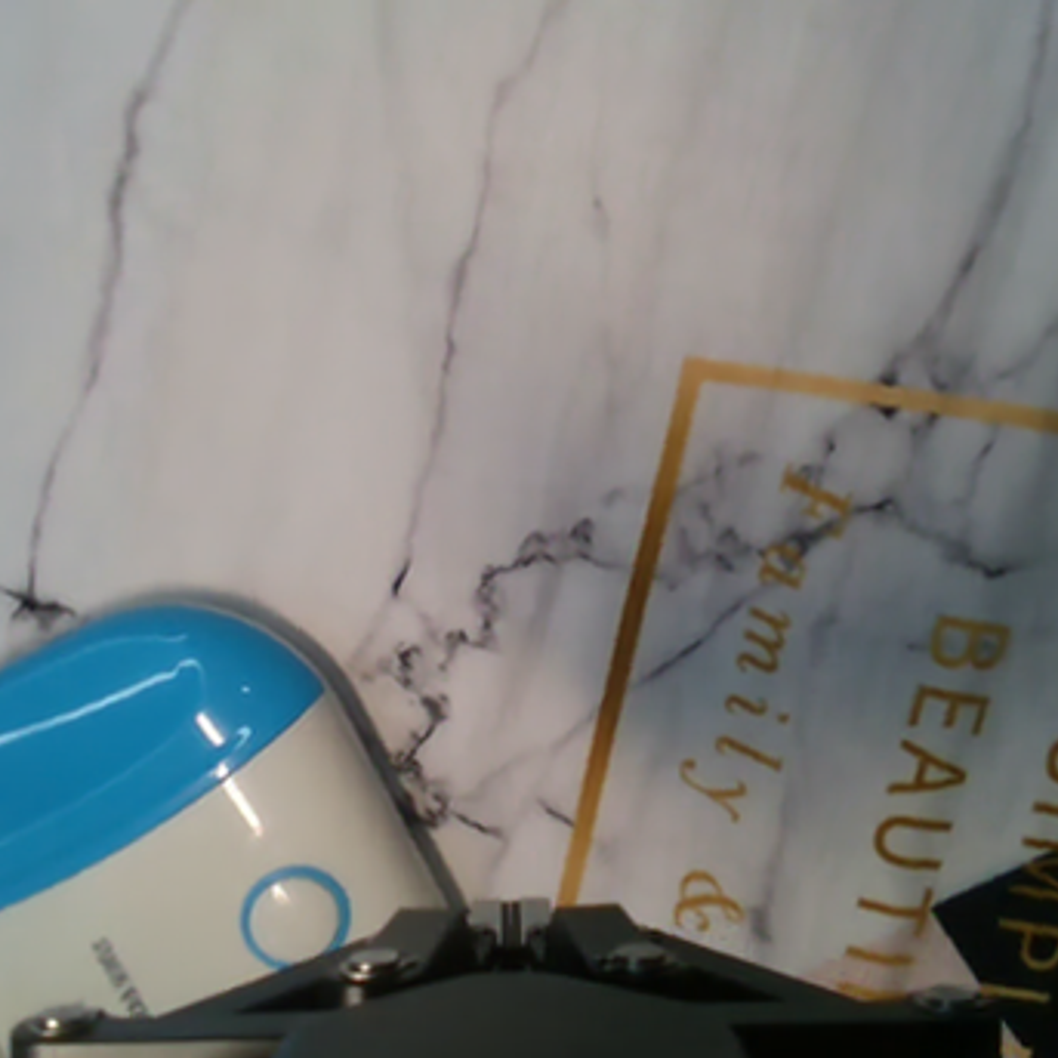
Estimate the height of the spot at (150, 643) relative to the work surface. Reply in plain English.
Its height is 2.2 centimeters.
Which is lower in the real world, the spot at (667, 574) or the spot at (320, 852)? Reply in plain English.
The spot at (667, 574) is lower.
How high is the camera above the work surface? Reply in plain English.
It's 35.1 centimeters up.
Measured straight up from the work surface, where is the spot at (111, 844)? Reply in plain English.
Its height is 3.3 centimeters.
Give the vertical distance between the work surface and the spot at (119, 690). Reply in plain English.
Its height is 2.5 centimeters.
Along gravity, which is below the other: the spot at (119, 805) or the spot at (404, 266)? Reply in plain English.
The spot at (404, 266) is lower.
